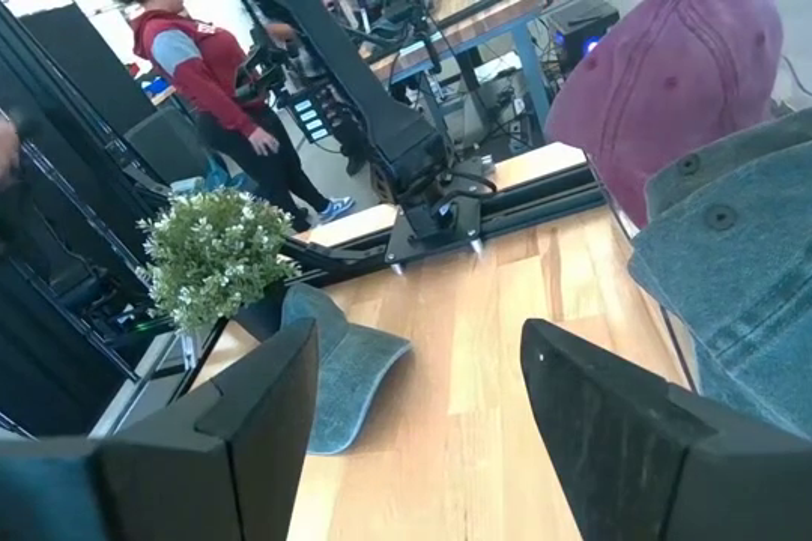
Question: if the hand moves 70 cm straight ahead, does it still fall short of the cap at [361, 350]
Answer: no

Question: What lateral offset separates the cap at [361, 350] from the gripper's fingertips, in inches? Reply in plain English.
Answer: The lateral move that lines the hand up with the cap at [361, 350] is 0.7 in left.

